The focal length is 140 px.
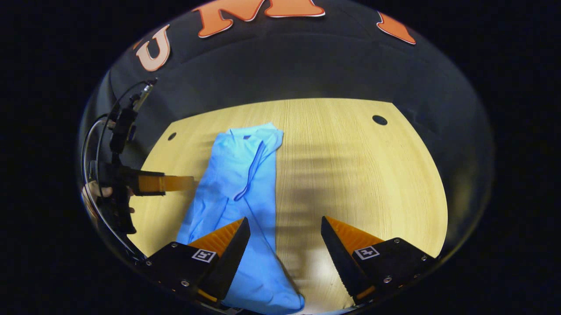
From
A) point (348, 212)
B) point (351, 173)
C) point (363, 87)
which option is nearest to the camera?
point (348, 212)

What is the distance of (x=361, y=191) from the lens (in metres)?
0.25

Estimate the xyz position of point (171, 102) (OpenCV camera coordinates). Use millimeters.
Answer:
(-547, -334, 477)

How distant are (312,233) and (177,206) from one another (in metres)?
0.34

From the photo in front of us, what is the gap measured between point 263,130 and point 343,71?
0.35 metres

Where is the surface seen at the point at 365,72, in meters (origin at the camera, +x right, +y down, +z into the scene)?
(0.288, -0.343, 0.318)

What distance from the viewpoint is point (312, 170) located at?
0.994 feet

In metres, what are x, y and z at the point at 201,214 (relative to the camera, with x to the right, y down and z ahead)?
(-0.174, 0.133, 0.251)

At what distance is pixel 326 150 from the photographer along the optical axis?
1.091 feet

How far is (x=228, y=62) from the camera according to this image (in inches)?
13.11

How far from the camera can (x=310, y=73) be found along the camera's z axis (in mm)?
374

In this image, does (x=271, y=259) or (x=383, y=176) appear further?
(x=383, y=176)

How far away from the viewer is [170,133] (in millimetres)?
547

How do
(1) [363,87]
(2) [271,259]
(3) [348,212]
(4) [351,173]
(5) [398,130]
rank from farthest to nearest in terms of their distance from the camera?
(1) [363,87] → (5) [398,130] → (4) [351,173] → (3) [348,212] → (2) [271,259]

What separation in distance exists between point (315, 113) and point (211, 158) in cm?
36.2

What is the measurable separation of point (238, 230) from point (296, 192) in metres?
0.17

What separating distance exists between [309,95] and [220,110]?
1.309 ft

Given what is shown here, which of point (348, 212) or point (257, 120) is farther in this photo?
point (257, 120)

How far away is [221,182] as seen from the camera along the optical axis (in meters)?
0.29

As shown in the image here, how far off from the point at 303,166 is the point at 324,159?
5.4cm

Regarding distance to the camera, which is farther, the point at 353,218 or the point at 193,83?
the point at 193,83

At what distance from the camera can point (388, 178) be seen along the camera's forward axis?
0.25 m

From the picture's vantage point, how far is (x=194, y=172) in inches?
13.80
